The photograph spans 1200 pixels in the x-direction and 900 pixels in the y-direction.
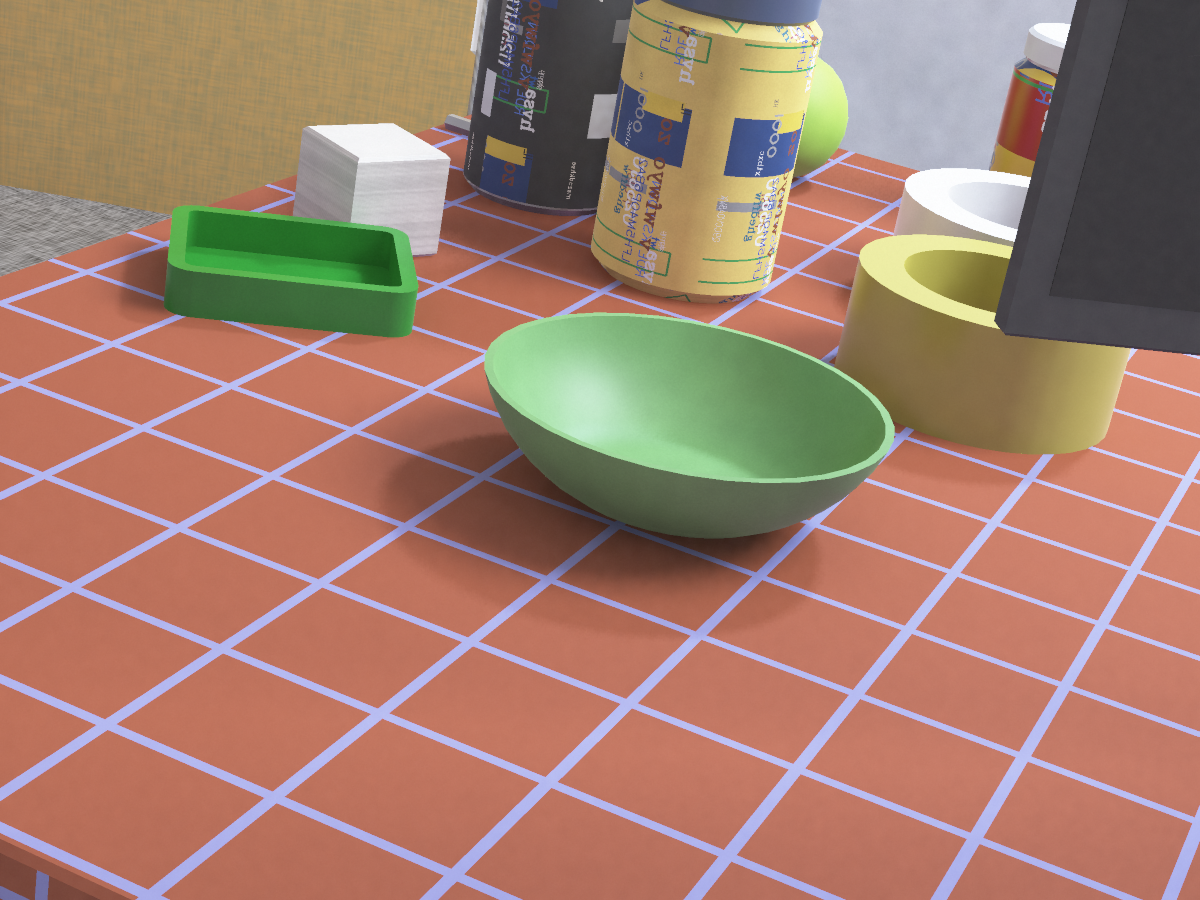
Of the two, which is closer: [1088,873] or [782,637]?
[1088,873]

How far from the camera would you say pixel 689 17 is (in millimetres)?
854

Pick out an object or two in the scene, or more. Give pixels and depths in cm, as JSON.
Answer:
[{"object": "tray", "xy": [290, 256], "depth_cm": 86.0}]

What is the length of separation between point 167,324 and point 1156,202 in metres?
0.396

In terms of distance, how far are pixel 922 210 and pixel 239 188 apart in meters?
2.782

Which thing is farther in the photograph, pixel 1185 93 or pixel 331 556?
pixel 331 556

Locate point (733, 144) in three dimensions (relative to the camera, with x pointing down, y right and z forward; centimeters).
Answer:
(-12.5, 5.5, 86.8)

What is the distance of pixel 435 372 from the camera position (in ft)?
2.565

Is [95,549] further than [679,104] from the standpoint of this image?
No

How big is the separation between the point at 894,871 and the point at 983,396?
0.301m

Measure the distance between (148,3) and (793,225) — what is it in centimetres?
264.5

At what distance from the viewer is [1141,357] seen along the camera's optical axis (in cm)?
93.5

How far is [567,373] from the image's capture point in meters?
0.744

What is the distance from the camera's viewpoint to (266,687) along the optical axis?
0.562 m

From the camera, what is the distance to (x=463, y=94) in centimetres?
349.7

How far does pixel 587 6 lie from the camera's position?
93.7 cm

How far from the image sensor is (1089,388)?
0.805m

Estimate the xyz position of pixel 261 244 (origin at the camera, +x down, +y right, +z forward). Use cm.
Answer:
(-8.3, -13.7, 85.6)
